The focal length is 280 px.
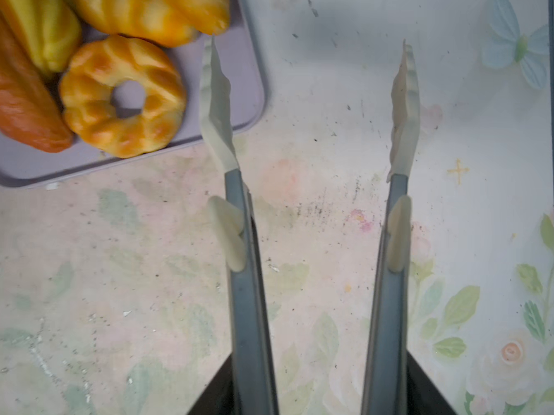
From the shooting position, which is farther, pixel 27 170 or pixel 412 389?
pixel 27 170

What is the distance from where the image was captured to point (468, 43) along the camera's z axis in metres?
0.291

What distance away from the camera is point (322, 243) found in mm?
296

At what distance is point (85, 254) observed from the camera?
1.002 feet

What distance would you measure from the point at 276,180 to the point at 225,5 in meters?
0.156

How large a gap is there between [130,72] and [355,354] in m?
0.344

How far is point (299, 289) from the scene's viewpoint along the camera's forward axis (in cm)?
29.7

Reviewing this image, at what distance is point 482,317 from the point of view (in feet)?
0.952

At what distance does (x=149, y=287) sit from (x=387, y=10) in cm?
37.4

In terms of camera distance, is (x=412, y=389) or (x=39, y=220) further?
(x=39, y=220)

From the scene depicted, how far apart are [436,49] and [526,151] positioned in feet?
0.502

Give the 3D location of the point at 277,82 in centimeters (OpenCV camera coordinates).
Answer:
(0.3, -12.4, 29.8)

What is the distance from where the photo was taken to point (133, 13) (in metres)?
0.268

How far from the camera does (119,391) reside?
30.4cm

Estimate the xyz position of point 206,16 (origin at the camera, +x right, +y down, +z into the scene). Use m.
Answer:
(-0.059, -0.155, 0.252)

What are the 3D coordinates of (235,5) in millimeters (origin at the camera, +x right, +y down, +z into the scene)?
(-41, -196, 296)

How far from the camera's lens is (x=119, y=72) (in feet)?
0.920

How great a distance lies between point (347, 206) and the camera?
29.5 centimetres

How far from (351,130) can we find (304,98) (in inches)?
2.37

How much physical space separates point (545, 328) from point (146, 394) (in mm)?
445
